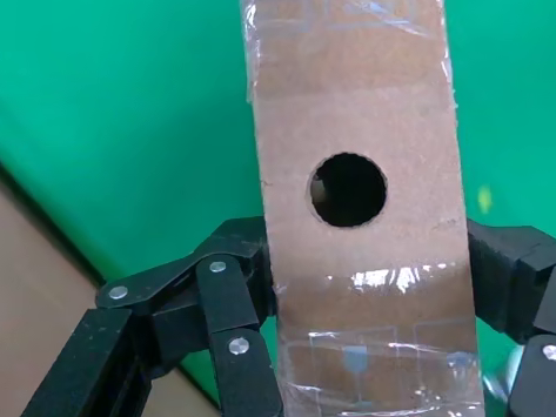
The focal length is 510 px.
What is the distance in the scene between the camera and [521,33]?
0.426 metres

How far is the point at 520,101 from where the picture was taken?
1.423 feet

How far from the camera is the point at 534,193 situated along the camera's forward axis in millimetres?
444

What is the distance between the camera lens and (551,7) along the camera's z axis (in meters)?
0.426

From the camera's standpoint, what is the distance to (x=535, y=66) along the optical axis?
43.1 cm
